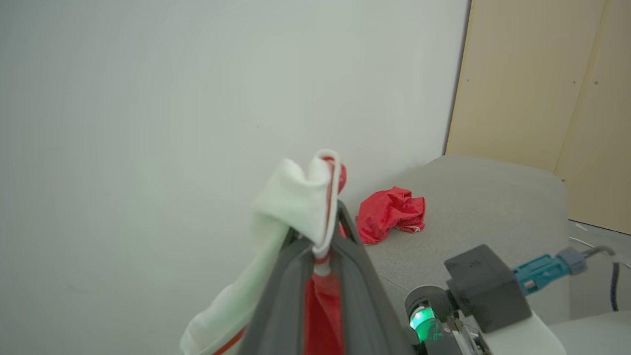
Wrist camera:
distant one of the spot at (x=192, y=153), the spot at (x=81, y=164) - the spot at (x=192, y=153)
range to the spot at (x=233, y=220) - 61 cm
distance between the spot at (x=233, y=220) and the spot at (x=167, y=17) - 43 cm
the spot at (x=202, y=126) distance from viewpoint - 50 cm
nearer to lens (the spot at (x=154, y=79) / the spot at (x=554, y=88)) - the spot at (x=154, y=79)
sensor-to-spot at (x=167, y=17) distance - 41 cm
